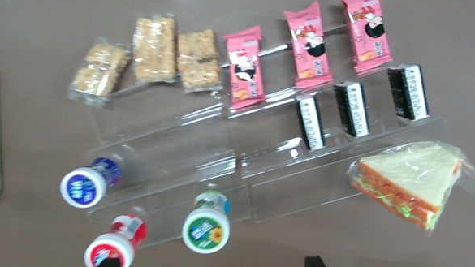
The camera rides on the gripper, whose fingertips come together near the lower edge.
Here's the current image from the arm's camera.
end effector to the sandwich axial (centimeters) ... 21.9
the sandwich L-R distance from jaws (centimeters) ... right by 21.9
